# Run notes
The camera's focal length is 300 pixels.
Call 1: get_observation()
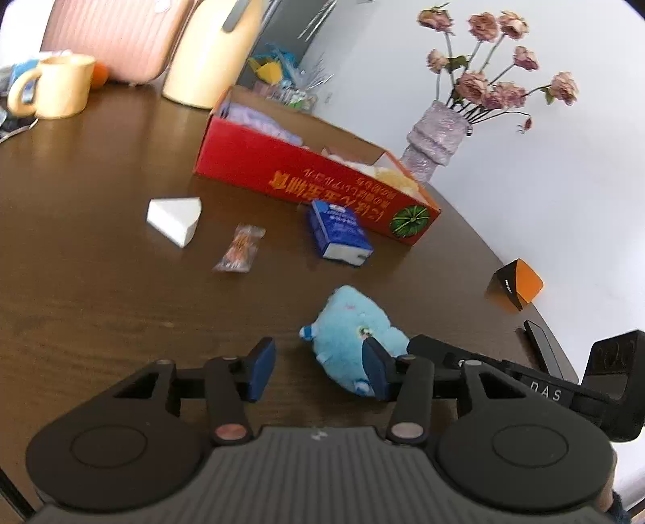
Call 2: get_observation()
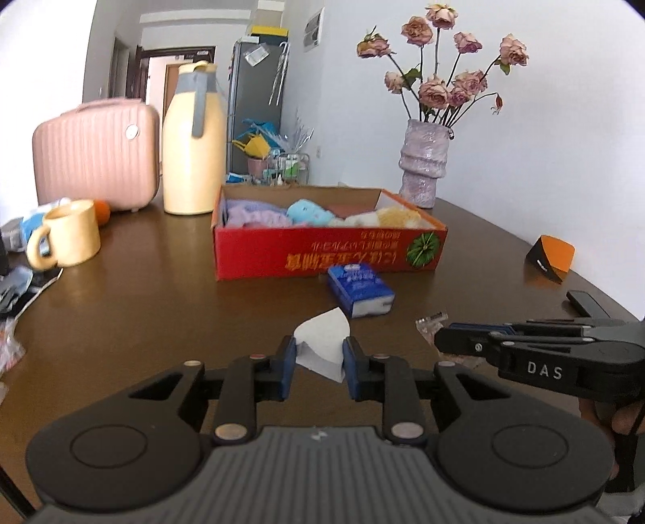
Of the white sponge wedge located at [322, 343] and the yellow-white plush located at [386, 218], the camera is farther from the yellow-white plush.
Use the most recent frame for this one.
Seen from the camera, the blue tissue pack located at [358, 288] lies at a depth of 330 mm.
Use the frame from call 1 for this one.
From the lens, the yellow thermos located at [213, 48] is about 399 mm away.
